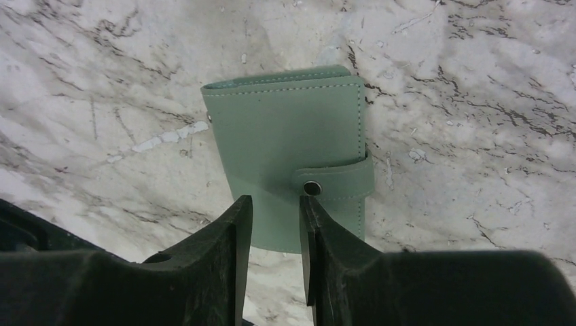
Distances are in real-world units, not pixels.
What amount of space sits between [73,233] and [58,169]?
7.4 centimetres

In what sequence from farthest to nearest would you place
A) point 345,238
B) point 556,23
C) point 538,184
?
point 538,184 → point 556,23 → point 345,238

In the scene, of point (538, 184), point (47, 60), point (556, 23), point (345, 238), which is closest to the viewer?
point (345, 238)

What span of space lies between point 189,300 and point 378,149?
122 millimetres

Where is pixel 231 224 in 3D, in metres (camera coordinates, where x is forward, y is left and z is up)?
(0.100, 0.020, -0.020)

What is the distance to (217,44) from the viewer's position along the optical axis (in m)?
0.146

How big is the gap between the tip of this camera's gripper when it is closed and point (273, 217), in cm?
2.8

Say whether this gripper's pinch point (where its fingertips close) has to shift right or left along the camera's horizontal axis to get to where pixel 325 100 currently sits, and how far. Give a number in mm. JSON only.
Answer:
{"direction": "right", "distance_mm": 23}

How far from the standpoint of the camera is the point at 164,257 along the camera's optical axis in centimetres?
7.3

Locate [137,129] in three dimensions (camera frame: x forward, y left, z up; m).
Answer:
(0.186, 0.097, 0.023)

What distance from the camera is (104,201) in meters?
0.231

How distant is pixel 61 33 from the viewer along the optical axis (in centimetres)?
16.4

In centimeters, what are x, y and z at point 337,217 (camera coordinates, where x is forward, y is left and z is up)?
(16.1, -2.6, -2.9)

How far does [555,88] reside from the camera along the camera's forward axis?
4.73 inches

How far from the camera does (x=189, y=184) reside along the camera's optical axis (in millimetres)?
198

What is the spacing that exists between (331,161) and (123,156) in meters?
0.145

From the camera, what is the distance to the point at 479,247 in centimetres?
16.7

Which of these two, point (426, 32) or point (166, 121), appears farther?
point (166, 121)

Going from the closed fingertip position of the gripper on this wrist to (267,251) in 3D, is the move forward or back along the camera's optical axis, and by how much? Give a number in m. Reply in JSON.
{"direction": "forward", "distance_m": 0.064}

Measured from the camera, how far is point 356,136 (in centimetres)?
14.2

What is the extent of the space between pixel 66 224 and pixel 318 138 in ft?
0.830

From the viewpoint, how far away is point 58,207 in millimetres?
251

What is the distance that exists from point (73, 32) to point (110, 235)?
16.7 centimetres

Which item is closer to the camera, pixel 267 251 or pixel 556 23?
pixel 556 23

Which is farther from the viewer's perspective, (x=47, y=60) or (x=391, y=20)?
(x=47, y=60)

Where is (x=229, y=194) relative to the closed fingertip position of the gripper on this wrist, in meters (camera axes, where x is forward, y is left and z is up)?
(0.045, 0.033, -0.001)

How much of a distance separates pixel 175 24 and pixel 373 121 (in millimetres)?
110
